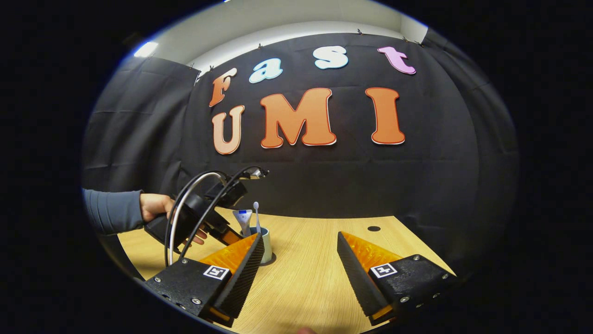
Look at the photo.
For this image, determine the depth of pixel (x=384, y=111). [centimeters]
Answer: 46.8 centimeters
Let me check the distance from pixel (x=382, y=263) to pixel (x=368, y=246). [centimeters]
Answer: 3.0 centimeters
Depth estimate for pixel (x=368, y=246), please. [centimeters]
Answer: 10.4 centimeters
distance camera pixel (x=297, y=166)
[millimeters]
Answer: 617 millimeters
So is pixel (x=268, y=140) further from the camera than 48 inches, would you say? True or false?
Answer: false
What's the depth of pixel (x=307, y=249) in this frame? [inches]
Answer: 14.1 inches
